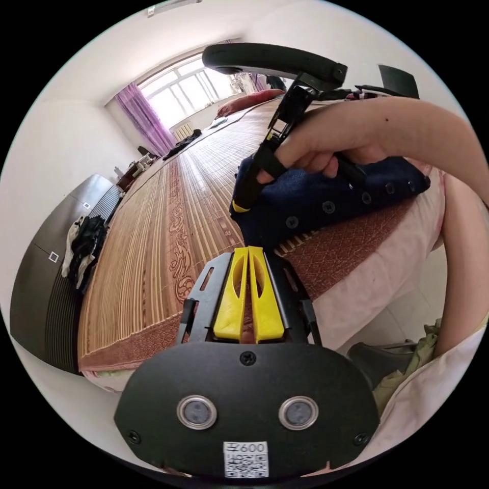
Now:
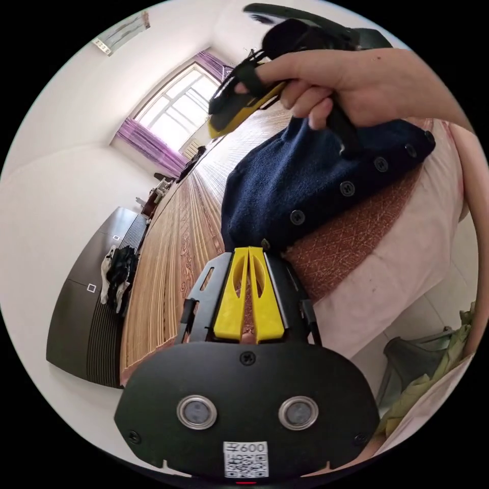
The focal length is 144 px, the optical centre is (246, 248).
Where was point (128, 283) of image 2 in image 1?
[93, 257]
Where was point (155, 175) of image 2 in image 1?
[139, 148]
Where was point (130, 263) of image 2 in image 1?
[98, 235]
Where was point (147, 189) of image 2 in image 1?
[128, 161]
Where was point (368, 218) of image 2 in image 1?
[374, 225]
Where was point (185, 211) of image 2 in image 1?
[175, 188]
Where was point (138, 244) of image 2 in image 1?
[108, 217]
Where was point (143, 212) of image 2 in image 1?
[118, 184]
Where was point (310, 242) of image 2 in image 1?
[328, 235]
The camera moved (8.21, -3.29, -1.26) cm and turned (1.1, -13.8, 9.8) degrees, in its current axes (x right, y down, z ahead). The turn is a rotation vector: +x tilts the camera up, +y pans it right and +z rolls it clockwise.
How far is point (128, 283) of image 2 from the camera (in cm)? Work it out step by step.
Same point in image 1: (93, 257)
Lens distortion: too large to triangulate
Depth by eye ≈ 87.3 cm
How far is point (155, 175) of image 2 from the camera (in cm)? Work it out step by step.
Same point in image 1: (139, 148)
Lens distortion: too large to triangulate
Depth by eye ≈ 382.1 cm
